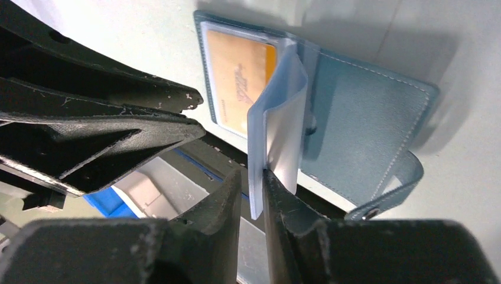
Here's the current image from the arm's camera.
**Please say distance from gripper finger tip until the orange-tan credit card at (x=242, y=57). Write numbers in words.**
Three inches

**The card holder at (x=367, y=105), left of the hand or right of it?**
Right

